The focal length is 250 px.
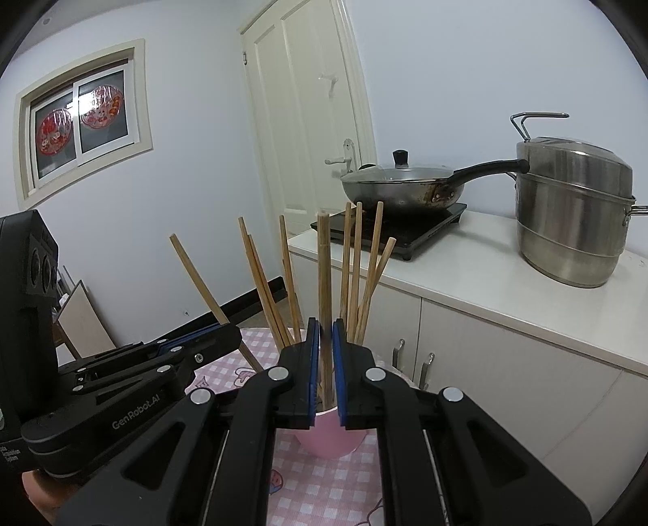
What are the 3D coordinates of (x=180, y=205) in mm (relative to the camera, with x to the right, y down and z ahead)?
(-879, -360, 1340)

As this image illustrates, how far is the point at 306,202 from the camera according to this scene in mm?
1353

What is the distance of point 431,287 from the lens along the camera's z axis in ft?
1.190

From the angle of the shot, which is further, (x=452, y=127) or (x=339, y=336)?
(x=452, y=127)

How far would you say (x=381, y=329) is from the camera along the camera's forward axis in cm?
48.1

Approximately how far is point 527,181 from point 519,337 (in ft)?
0.889

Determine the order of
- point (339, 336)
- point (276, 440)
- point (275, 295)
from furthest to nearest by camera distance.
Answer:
point (275, 295), point (276, 440), point (339, 336)

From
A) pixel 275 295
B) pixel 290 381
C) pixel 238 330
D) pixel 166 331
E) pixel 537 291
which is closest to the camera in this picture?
pixel 290 381

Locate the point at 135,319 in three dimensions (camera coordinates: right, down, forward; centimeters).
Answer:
(-122.2, 36.5, 127.0)

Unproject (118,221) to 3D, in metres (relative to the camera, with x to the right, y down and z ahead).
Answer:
(-1.210, -0.254, 1.099)

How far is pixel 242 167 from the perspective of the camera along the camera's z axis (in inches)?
60.40

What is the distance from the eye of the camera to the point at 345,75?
0.795 metres

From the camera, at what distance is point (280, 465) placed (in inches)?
8.12

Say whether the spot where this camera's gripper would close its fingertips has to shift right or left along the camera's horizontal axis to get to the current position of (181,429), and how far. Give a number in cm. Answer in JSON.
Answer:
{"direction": "left", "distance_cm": 4.2}

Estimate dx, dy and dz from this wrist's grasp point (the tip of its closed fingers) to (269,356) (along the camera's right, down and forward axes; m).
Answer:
(-0.087, 0.111, 0.246)

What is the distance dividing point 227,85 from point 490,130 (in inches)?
62.29

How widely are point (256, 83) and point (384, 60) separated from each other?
0.957 m

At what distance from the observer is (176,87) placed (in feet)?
3.536

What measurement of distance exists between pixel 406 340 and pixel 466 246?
0.236 meters

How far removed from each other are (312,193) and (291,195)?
202 mm

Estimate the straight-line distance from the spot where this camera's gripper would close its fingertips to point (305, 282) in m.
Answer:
0.514

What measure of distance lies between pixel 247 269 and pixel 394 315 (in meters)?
1.475

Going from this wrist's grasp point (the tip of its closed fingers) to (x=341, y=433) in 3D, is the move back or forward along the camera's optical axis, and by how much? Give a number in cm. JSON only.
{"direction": "forward", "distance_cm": 5.9}

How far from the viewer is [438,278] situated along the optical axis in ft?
1.260

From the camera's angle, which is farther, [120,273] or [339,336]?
[120,273]

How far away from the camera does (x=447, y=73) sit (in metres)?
0.524

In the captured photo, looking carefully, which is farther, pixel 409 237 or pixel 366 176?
pixel 366 176
